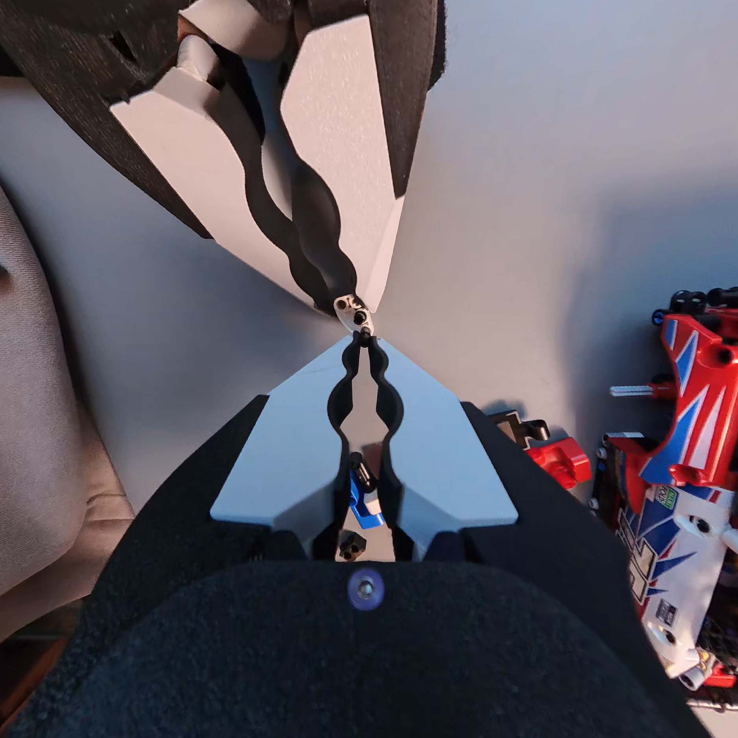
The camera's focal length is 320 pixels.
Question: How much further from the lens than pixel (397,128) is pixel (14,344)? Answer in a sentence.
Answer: In this image, pixel (14,344) is behind pixel (397,128) by roughly 3.0 in.

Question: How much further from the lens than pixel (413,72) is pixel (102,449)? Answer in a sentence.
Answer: In this image, pixel (102,449) is behind pixel (413,72) by roughly 5.7 in.

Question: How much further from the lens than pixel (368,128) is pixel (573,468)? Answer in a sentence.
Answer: In this image, pixel (573,468) is behind pixel (368,128) by roughly 3.2 in.

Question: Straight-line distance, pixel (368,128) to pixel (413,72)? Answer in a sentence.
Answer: The direct distance between pixel (368,128) and pixel (413,72) works out to 0.6 in.

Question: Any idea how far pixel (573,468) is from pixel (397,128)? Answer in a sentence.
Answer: The actual distance between pixel (573,468) and pixel (397,128) is close to 6.6 in.

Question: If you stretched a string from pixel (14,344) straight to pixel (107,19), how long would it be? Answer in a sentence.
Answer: distance from pixel (14,344) to pixel (107,19) is roughly 6.5 in

